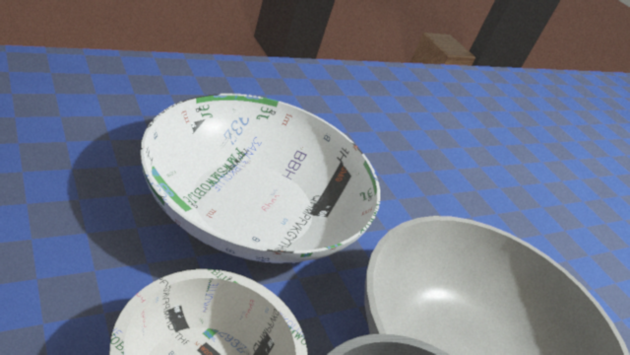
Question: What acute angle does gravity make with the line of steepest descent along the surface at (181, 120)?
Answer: 32°

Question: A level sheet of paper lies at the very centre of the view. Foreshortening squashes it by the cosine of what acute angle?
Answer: 53°

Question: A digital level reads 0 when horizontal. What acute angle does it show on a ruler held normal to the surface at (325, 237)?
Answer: 57°

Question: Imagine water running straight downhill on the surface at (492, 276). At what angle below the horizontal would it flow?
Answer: 51°

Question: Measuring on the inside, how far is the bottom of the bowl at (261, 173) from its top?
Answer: 3.0cm

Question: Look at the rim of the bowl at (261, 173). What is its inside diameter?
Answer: 12.7cm

